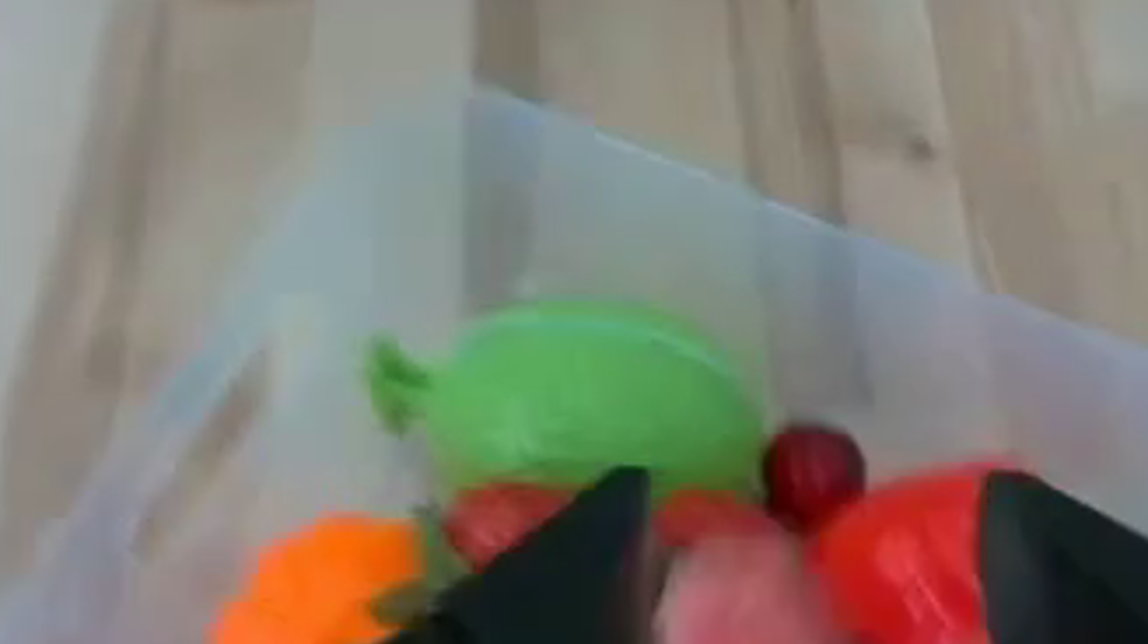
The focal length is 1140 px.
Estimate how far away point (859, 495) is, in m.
0.24
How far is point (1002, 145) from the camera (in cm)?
31.3
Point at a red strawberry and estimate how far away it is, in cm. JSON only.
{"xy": [484, 505], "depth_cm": 21.3}
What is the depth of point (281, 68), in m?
0.31
